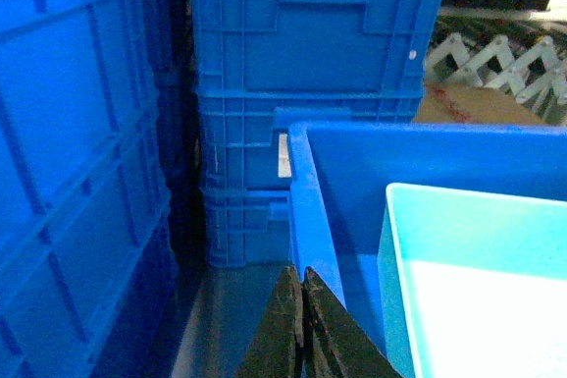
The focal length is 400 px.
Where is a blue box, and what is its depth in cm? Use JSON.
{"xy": [302, 23], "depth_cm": 47.8}
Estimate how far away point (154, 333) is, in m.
0.59
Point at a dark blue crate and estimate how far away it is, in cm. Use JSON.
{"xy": [243, 127], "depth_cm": 54.3}
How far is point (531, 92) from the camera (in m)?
1.01
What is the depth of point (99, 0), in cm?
35.6
